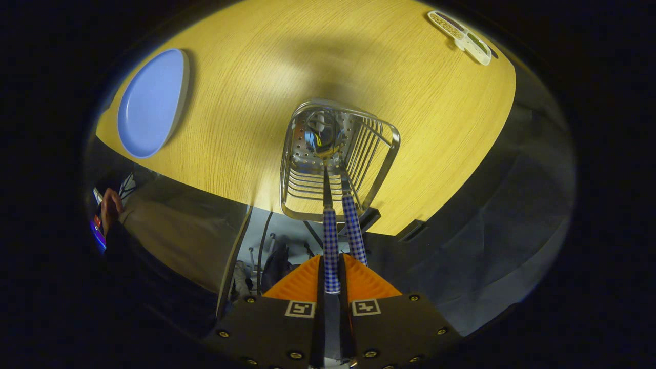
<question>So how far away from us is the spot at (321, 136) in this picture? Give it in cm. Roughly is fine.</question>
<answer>19cm</answer>
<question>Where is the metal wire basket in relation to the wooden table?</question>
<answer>The metal wire basket is on the wooden table.</answer>
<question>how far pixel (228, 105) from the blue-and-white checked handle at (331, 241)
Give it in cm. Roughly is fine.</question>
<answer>21cm</answer>
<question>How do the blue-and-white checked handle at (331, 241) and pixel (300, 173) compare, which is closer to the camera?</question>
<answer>the blue-and-white checked handle at (331, 241)</answer>
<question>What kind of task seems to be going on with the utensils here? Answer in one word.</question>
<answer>Sorting</answer>
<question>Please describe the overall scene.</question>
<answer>A fisheye view looks down on a light wooden table with a metal wire basket near the middle and a blue plate to the left. Utensils with checked handles reach from the basket towards a gripper with orange fingers. A pale object lies near the far right edge of the table, and part of a person is visible at the lower left.</answer>
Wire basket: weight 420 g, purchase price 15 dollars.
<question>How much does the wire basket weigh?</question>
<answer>420 g</answer>
